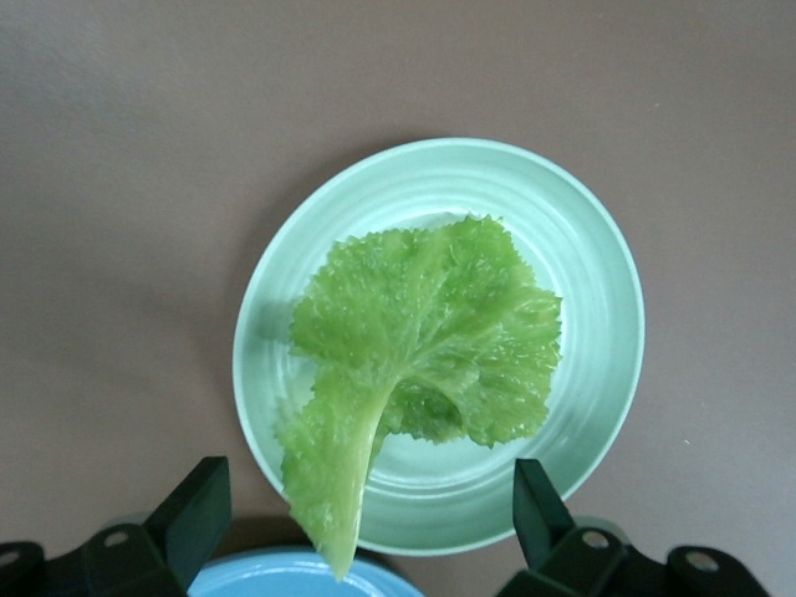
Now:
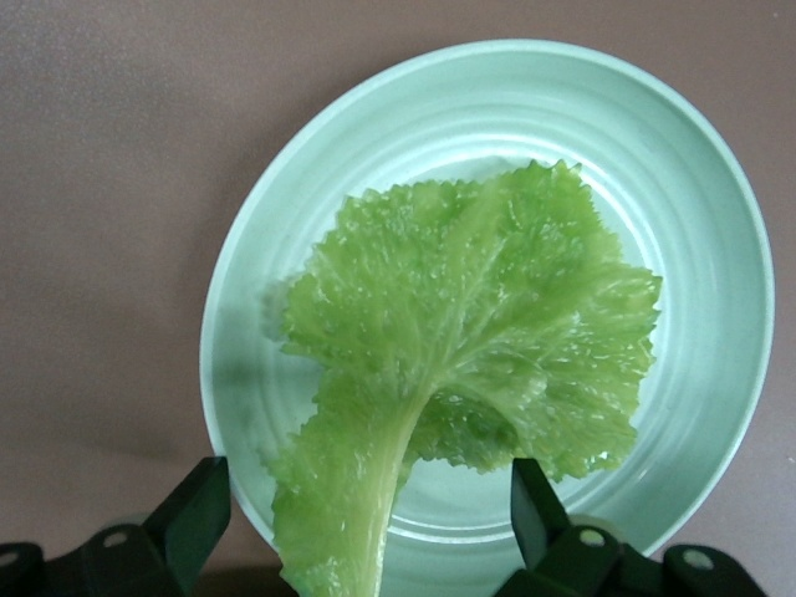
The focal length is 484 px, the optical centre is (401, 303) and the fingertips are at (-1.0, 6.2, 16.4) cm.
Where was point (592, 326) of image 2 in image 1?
[513, 333]
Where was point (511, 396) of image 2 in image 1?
[453, 383]
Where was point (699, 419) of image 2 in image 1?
[597, 400]
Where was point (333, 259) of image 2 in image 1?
[325, 286]
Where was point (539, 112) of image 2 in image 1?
[473, 181]
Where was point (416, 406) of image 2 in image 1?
[385, 393]
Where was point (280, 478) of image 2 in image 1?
[287, 446]
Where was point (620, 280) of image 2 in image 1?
[530, 300]
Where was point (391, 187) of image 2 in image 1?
[366, 234]
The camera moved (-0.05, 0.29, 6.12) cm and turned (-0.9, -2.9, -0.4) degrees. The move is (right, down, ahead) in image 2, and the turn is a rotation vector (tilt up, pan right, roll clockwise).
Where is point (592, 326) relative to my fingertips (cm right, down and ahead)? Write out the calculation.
Same point in image 1: (513, 333)
Lens distortion: small
With the camera's turn undone = (513, 333) rotated by (0.9, 2.9, 0.4) degrees = (539, 327)
Shift in x = 539 - 592 = -53 px
Pixels from centre = 539 - 401 = 138 px
Depth = (focal length * move right - pixels from centre * move ahead) / shift = (484 * (-0.05) - 138 * 6.12) / (-53) = (-24.2 - 844.56) / (-53) = -868.76 / (-53) = 16.4 cm
Right of the camera = (x - centre x) * depth / focal length = (592 - 401) * 16.4 / 484 = 6.5 cm
Down from the camera = (y - centre y) * depth / focal length = (326 - 303) * 16.4 / 484 = 0.8 cm
Offset = (right, down, depth) - fingertips = (6.5, 0.8, 16.4) - (-1.0, 6.2, 16.4) = (7.5, -5.4, 0.0) cm
Would the fingertips close on that exact spot? no
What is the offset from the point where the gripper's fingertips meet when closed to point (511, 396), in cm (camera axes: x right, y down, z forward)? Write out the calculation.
Same point in image 1: (453, 383)
Lens distortion: small
With the camera's turn undone = (453, 383) rotated by (0.9, 2.9, 0.4) degrees = (477, 376)
Shift in x = 477 - 511 = -34 px
Pixels from centre = 477 - 401 = 76 px
Depth = (focal length * move right - pixels from centre * move ahead) / shift = (484 * (-0.05) - 76 * 6.12) / (-34) = (-24.2 - 465.12) / (-34) = -489.32 / (-34) = 14.4 cm
Right of the camera = (x - centre x) * depth / focal length = (511 - 401) * 14.4 / 484 = 3.3 cm
Down from the camera = (y - centre y) * depth / focal length = (396 - 303) * 14.4 / 484 = 2.8 cm
Offset = (right, down, depth) - fingertips = (3.3, 2.8, 14.4) - (-1.0, 6.2, 16.4) = (4.3, -3.4, -2.0) cm
Would the fingertips close on that exact spot? no
